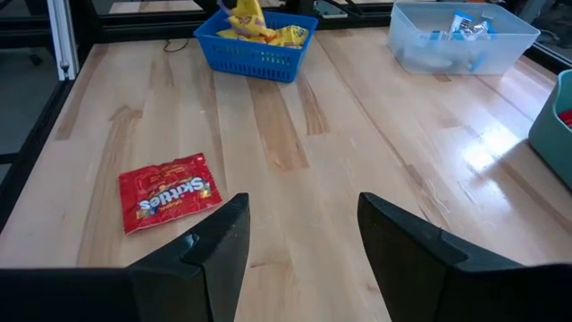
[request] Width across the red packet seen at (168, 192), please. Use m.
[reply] 0.082
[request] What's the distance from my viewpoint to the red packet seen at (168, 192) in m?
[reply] 0.265
